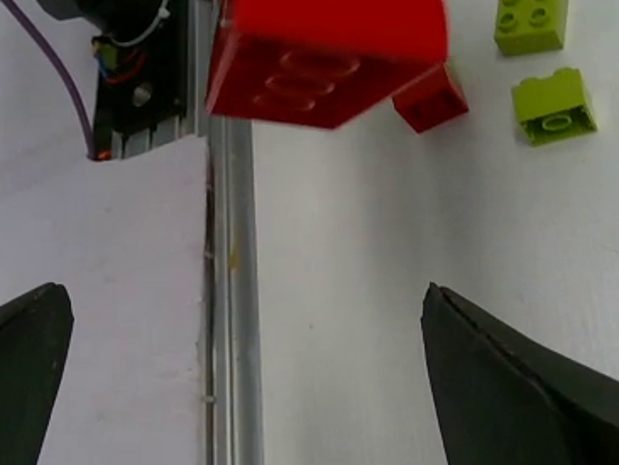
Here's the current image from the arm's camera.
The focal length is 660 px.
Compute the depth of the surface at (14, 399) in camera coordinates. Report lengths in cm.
11.5 cm
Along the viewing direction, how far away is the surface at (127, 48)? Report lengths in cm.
53.1 cm
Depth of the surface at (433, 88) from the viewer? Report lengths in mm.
349 mm
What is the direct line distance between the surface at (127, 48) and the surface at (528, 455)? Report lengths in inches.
19.9 in
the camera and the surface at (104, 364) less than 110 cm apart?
yes
